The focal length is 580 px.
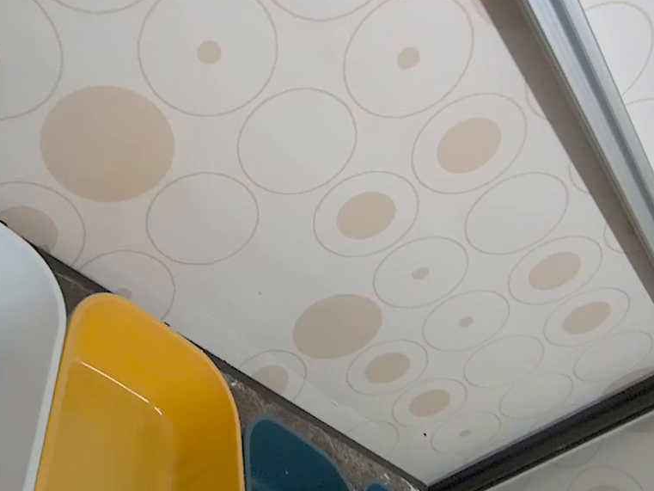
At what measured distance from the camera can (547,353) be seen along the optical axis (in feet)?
2.613

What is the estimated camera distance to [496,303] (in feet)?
2.303

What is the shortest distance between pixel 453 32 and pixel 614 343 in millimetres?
523

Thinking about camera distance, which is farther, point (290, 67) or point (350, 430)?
point (350, 430)

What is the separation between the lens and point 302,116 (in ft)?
1.563

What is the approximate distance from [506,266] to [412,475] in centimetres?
42.8

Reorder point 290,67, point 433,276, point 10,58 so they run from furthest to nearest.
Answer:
point 433,276, point 290,67, point 10,58

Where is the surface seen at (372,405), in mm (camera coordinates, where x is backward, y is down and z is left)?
(-793, 198, -55)

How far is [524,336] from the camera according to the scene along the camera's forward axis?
759mm

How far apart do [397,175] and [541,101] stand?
0.449 feet

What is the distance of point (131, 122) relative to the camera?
0.440m

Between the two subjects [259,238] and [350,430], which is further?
[350,430]

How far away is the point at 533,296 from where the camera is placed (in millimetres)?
709

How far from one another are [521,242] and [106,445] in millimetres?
453

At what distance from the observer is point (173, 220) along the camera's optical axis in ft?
1.689

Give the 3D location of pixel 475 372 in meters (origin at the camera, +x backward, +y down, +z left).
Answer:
(-0.794, 0.154, -0.189)

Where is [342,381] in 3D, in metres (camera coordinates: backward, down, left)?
(-0.743, 0.158, -0.015)

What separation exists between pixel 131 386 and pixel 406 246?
302 mm

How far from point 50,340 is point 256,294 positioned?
0.282 metres

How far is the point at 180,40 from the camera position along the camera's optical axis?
1.337 ft

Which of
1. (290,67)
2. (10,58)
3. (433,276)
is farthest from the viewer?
(433,276)

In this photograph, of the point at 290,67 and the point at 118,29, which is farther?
the point at 290,67

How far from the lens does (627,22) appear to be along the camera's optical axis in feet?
1.586
